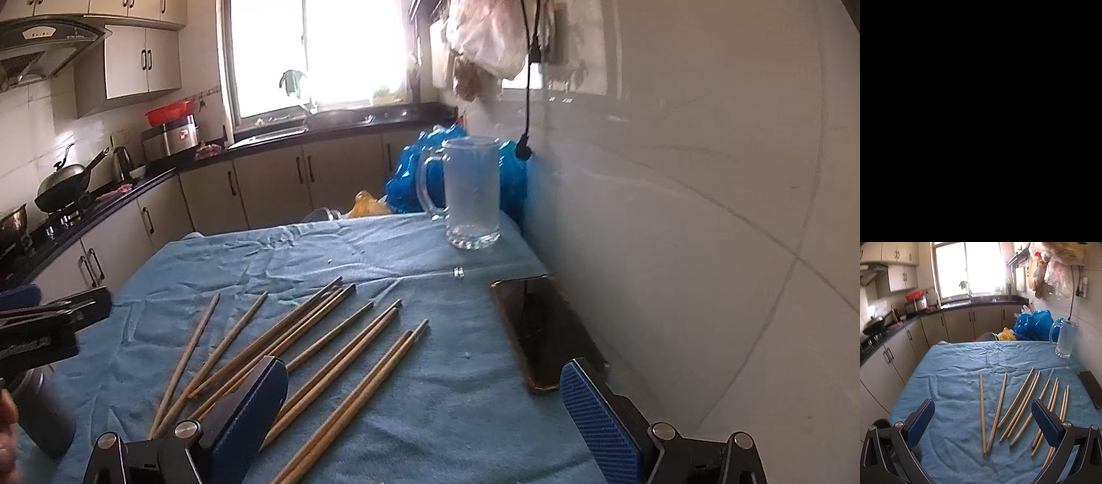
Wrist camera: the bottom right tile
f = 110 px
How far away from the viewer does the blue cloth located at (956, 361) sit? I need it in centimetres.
43.2 centimetres
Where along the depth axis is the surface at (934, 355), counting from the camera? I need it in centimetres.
48.2 centimetres
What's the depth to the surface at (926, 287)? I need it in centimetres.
150.2 centimetres
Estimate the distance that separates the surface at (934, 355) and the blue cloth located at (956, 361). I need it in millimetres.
128 millimetres
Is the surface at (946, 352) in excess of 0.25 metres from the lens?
Yes
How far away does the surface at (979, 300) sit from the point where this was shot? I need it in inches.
53.0 inches
